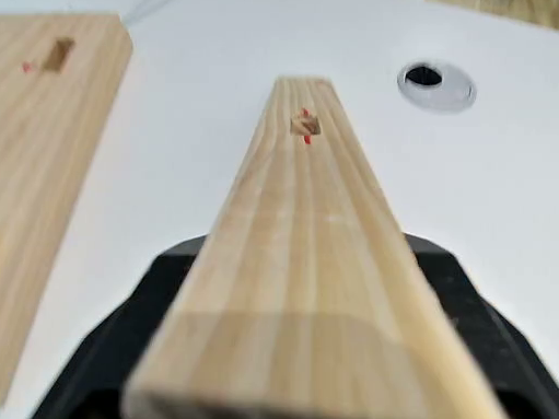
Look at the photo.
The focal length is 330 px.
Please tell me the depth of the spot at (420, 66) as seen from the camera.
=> about 258 mm
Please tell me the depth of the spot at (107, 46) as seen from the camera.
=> about 231 mm
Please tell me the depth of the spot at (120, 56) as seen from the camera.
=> about 246 mm
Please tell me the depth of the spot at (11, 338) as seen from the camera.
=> about 144 mm
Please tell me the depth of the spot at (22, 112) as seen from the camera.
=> about 192 mm
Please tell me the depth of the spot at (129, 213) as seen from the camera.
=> about 186 mm
